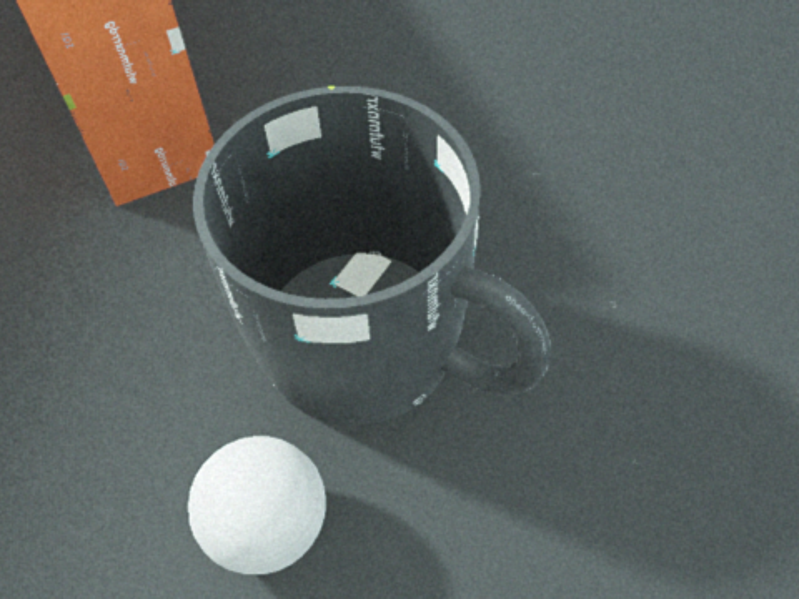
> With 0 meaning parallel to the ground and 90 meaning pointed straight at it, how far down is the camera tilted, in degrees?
57°.
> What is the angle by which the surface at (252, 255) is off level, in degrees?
86°.
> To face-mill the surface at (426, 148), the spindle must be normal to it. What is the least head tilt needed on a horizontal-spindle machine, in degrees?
0°.
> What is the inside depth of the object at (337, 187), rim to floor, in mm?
83 millimeters.
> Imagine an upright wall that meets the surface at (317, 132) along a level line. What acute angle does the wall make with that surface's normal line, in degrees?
89°.
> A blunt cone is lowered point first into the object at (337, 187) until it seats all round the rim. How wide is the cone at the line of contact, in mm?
80 millimeters.
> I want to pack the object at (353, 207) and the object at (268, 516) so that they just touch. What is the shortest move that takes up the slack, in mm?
17 millimeters.
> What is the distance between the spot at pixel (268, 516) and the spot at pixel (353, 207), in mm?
123 millimeters.
